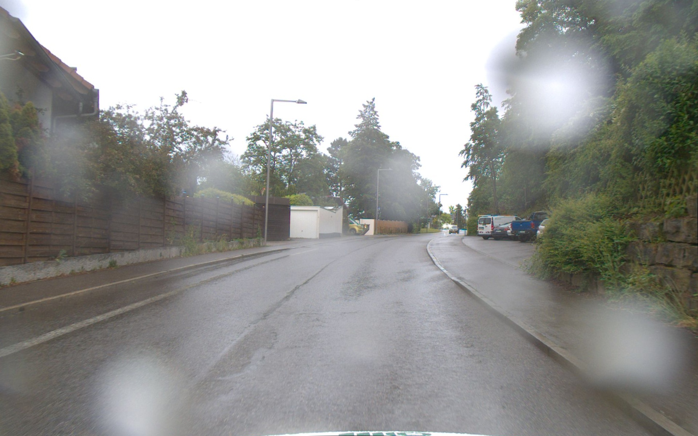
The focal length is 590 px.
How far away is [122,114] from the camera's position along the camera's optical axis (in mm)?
15266

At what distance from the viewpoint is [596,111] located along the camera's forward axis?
594 inches

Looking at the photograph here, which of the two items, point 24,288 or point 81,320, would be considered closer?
point 81,320

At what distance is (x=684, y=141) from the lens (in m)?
9.76

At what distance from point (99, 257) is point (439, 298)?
8707mm

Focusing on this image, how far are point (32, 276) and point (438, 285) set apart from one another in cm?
886

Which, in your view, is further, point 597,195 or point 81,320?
point 597,195

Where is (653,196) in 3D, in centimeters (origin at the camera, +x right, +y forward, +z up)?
(577, 1131, 33)

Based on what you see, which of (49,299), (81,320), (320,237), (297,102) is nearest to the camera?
(81,320)

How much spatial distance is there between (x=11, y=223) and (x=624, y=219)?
1206 centimetres

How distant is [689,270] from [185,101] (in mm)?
12842

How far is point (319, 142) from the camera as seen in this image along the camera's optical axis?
7660 centimetres

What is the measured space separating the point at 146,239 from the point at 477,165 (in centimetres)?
5429

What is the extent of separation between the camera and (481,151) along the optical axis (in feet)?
234

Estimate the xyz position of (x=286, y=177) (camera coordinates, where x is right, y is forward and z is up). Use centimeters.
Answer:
(-872, 7475, 452)

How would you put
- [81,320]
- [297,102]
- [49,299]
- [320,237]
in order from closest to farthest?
[81,320], [49,299], [297,102], [320,237]

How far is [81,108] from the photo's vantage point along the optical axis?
15.8 m

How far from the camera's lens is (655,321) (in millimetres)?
8567

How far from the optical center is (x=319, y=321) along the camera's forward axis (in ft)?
29.5

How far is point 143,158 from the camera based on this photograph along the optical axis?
1554 cm

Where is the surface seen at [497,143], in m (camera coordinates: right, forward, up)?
(16.71, 68.61, 7.89)

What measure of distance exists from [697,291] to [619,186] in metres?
4.55
